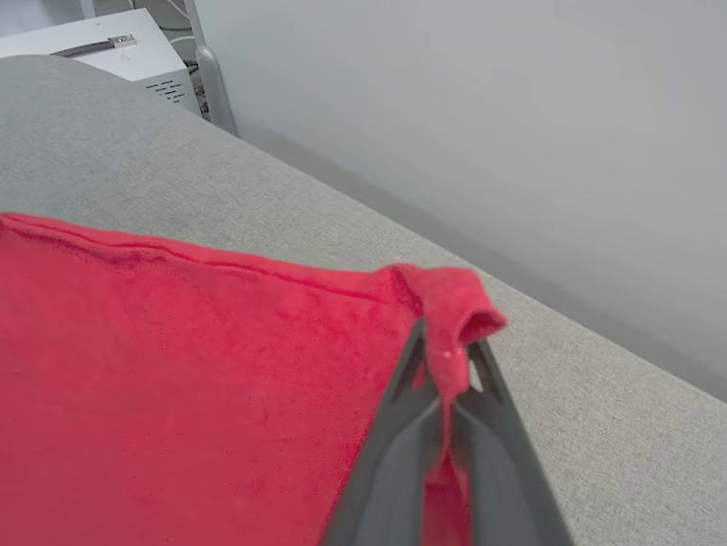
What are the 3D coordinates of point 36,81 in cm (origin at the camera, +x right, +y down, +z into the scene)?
(-29.1, -17.1, 46.1)

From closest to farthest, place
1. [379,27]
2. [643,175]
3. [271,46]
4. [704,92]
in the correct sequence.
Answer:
[704,92] < [643,175] < [379,27] < [271,46]

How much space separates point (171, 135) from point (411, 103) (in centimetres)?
21.0

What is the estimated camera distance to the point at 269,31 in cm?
50.7

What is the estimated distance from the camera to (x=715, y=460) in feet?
0.873

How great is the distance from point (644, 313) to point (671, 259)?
0.225 ft

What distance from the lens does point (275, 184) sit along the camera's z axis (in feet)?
1.293

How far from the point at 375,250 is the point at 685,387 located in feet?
0.784

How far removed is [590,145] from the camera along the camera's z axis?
0.355 m

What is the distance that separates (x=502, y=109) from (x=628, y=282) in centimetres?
19.3

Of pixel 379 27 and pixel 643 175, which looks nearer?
pixel 643 175

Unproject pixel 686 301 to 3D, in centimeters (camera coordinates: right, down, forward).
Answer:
(28.3, 2.5, 38.3)

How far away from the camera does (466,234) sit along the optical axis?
0.504 meters

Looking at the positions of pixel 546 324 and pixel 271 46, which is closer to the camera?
pixel 546 324

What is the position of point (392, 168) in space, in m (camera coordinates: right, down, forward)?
(0.031, -0.112, 0.516)

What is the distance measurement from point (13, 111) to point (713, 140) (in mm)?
549

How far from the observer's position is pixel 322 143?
0.568 meters

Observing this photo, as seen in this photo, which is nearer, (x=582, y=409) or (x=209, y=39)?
(x=582, y=409)

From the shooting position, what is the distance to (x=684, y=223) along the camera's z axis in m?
0.343

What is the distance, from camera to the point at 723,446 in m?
0.272

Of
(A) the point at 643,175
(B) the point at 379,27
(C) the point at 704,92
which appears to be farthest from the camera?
(B) the point at 379,27

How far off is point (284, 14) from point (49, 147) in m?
0.241

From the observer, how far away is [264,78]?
1.842 ft
